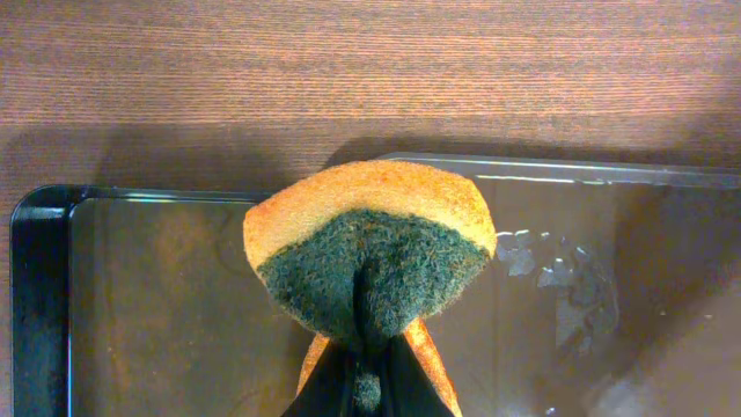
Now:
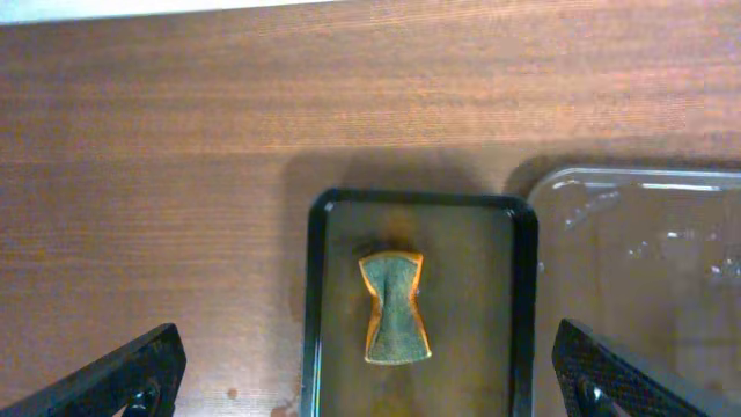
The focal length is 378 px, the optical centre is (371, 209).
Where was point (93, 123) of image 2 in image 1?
out of view
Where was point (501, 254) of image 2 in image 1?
hidden
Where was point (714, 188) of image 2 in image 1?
[553, 179]
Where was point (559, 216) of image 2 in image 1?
hidden
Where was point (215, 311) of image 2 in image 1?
out of view
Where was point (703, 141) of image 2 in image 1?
[544, 126]
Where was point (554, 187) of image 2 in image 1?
hidden
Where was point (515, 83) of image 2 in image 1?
[333, 44]
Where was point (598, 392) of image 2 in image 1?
on the gripper
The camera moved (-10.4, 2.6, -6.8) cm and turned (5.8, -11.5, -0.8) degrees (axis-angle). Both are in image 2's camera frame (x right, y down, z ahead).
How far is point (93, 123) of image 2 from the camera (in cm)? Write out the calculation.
Same point in image 1: out of view, so can't triangulate
Depth by eye ≈ 37.9 cm
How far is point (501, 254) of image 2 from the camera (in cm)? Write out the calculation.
Same point in image 1: hidden, so can't triangulate
Depth by eye ≈ 34.0 cm
